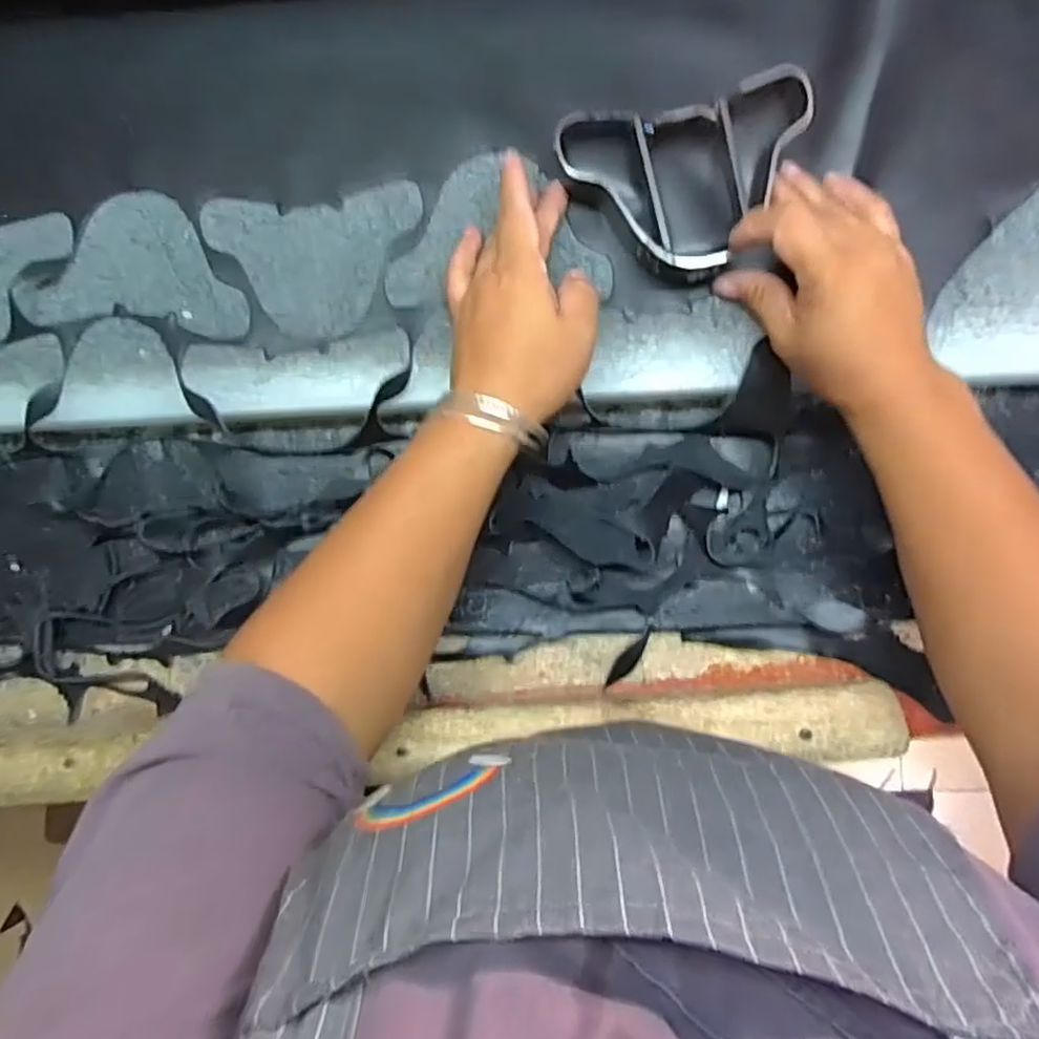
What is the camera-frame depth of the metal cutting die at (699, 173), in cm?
39.8
